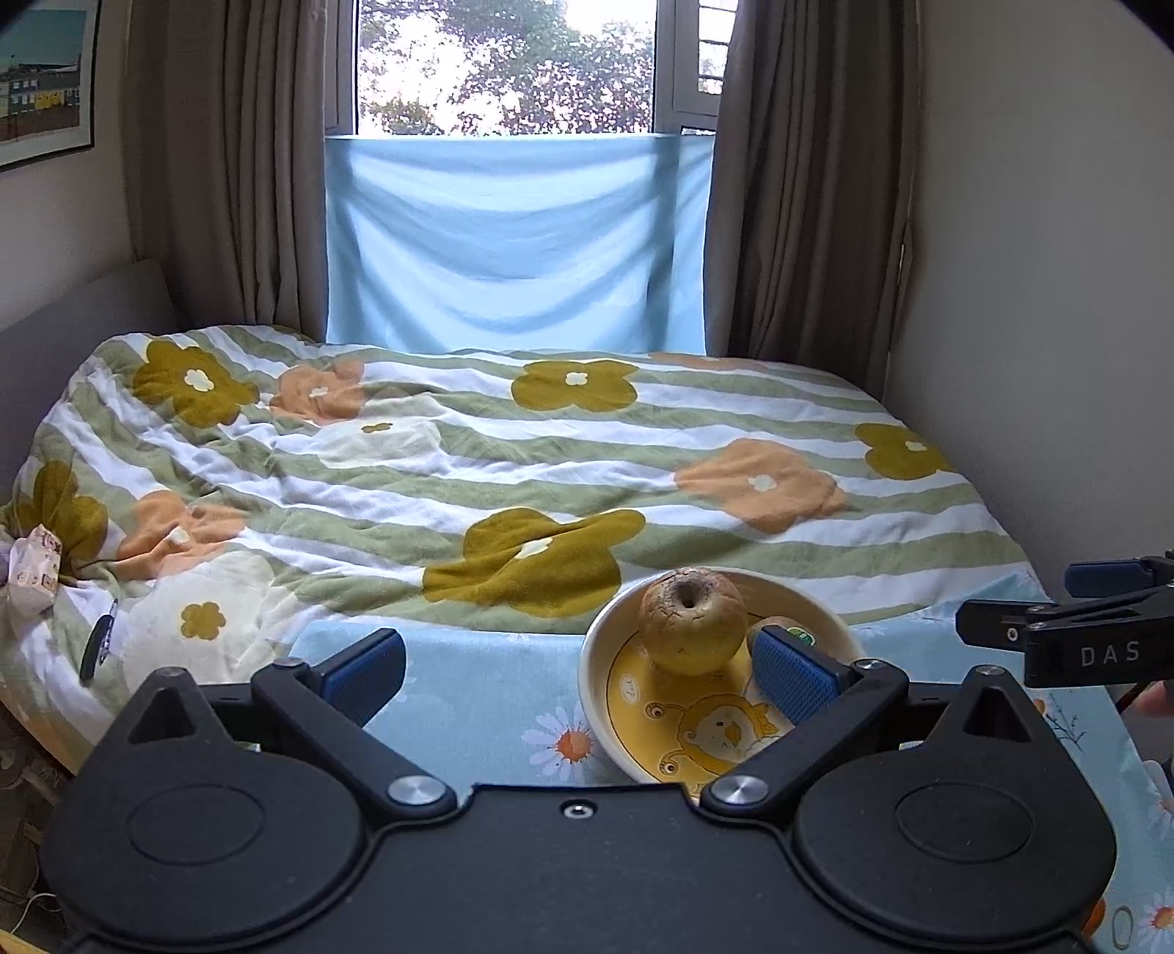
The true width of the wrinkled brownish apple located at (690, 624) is 7.0cm.
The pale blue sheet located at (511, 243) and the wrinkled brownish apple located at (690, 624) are 139.7cm apart.
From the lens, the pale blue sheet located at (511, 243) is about 142.5cm away.
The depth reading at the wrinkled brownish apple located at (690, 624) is 32.9cm.
